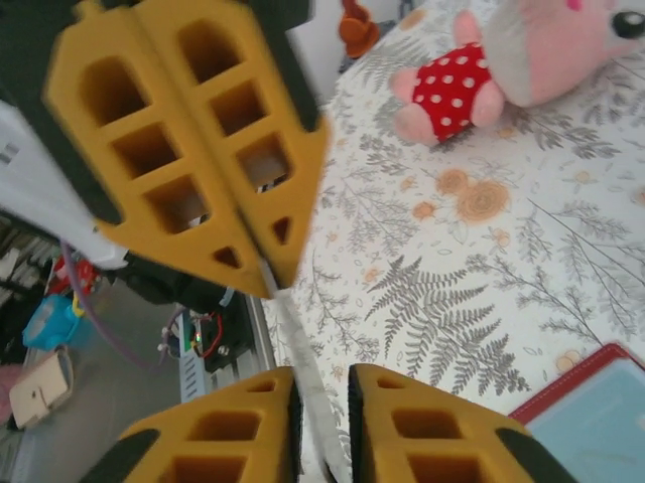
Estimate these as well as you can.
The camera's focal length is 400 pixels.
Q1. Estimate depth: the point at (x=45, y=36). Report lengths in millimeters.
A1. 67 millimeters

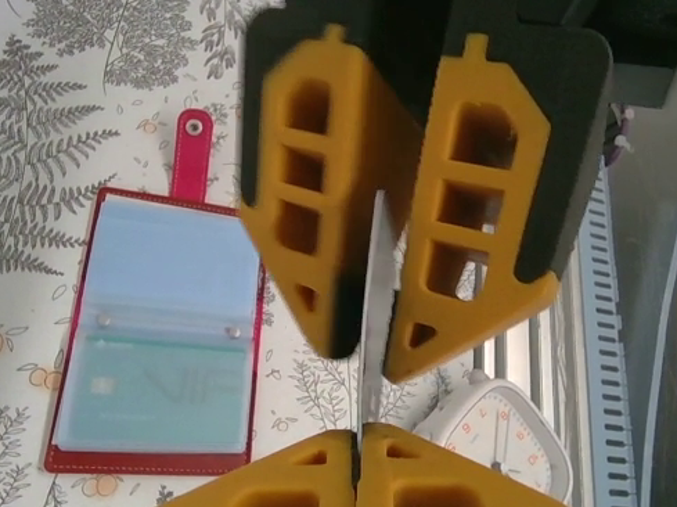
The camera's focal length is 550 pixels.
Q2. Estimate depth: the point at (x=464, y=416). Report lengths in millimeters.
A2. 331 millimeters

